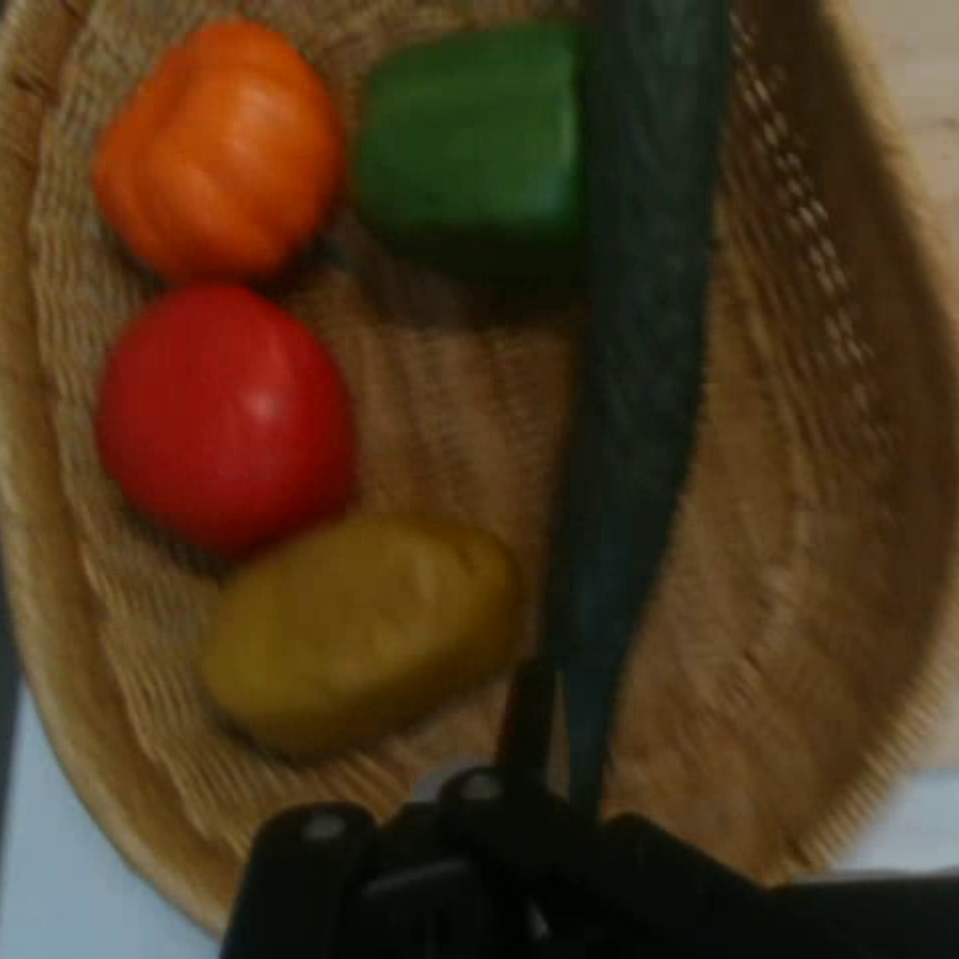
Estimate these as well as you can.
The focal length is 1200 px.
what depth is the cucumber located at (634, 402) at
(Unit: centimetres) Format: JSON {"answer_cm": 31.7}
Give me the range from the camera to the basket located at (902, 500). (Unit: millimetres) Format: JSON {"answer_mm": 326}
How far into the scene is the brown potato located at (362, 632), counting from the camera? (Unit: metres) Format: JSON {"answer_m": 0.329}
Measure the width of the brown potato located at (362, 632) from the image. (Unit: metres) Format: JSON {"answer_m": 0.063}
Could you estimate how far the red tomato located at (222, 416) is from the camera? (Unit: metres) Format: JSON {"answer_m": 0.330}
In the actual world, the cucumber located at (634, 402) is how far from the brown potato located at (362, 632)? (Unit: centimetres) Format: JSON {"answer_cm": 9.7}
